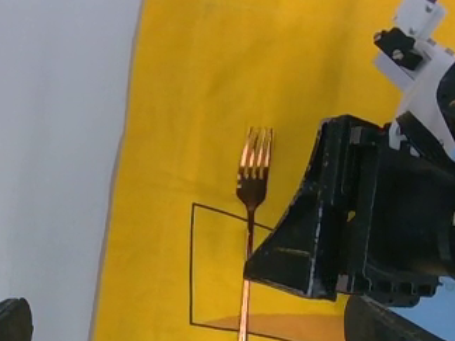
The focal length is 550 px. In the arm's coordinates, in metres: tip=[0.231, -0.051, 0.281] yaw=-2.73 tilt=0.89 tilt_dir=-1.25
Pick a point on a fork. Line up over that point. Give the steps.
Fork: pixel (246, 310)
Spot straight below the gripper: (154, 271)
Offset right in the picture: about 0.071 m
Offset up in the picture: about -0.031 m
Picture right, in the arm's axes = (cos(yaw), sin(yaw)) = (cos(-2.73), sin(-2.73)) = (-0.916, -0.400)
Picture up, in the arm's axes = (-sin(yaw), cos(yaw)) = (0.400, -0.916)
Move = offset right * picture right + offset up * picture up = 0.071 * (-0.916, -0.400) + (-0.031) * (0.400, -0.916) = (-0.077, 0.000) m
New position = tip + move = (0.231, -0.051) + (-0.077, 0.000) = (0.154, -0.051) m
Distance to move = sqrt((-0.077)^2 + 0.000^2) = 0.077 m
Already lined up (within 0.02 m)? 0.077 >= 0.02, so no
